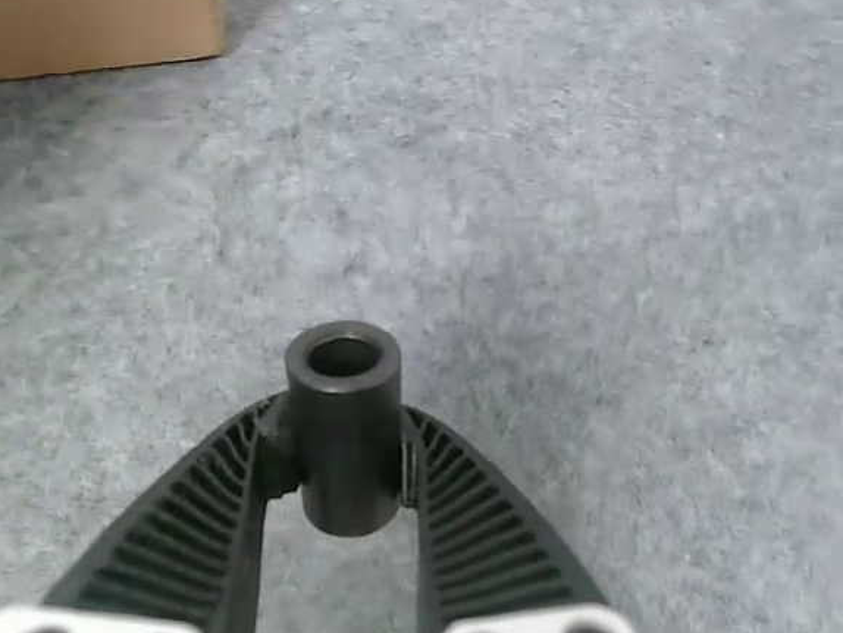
Query: Is the breadth of the dark sleeve smaller than 1 centimetre? Return a boolean.
Result: false
Query: What's the real length of the dark sleeve, longest dimension? Roughly is fine. Reply in plain English.
Result: At full length, the dark sleeve measures close to 4 centimetres.
